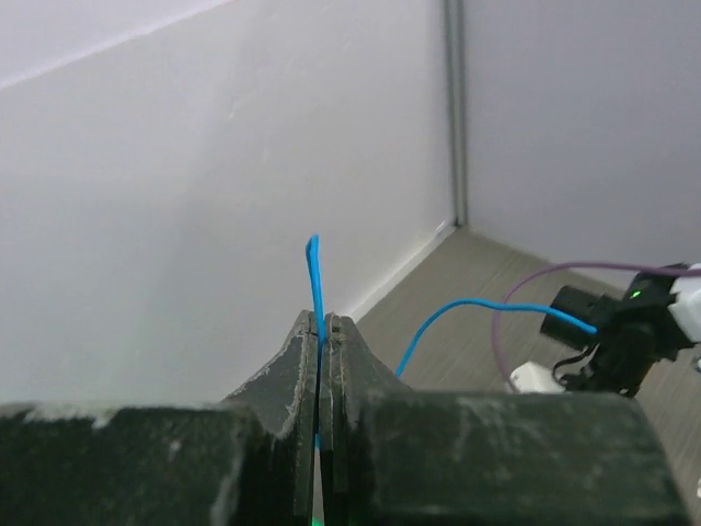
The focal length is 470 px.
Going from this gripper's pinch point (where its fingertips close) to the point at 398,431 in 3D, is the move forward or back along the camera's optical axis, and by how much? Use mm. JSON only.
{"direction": "back", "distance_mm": 116}

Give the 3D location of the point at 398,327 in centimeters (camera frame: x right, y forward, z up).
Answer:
(8.8, 88.6, -11.9)

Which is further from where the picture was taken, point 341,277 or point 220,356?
point 341,277

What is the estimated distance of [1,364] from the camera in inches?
20.05

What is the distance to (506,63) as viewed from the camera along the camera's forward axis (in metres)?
0.819

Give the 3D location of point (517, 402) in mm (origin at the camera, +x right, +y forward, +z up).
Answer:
(12, 35, -10)

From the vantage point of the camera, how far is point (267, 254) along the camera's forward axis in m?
0.734

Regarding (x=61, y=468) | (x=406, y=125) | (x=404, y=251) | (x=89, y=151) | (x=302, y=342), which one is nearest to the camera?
(x=61, y=468)

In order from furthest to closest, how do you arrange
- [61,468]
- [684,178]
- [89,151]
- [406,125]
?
[406,125], [684,178], [89,151], [61,468]

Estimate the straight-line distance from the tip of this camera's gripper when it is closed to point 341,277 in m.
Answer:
0.737

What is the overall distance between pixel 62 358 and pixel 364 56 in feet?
1.939

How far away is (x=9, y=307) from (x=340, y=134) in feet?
1.646

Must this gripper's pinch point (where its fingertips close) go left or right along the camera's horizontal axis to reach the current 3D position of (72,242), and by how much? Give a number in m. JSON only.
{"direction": "left", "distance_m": 0.303}

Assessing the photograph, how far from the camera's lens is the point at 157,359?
0.655 metres

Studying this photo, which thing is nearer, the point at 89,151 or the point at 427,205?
the point at 89,151

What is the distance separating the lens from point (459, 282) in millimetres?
942

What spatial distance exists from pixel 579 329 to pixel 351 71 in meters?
0.481

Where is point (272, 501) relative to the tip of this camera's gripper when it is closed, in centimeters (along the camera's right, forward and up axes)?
(0.0, -10.1, -0.6)

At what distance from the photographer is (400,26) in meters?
0.755

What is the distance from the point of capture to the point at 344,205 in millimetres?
817

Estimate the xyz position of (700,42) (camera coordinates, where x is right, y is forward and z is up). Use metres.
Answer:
(0.455, 0.625, 0.287)

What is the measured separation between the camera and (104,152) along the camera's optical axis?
507mm

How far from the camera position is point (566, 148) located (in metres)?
0.832

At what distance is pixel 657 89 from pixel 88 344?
84.9cm

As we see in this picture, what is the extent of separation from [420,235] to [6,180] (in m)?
0.756

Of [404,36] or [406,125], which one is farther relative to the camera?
[406,125]

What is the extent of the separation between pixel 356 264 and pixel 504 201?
346 mm
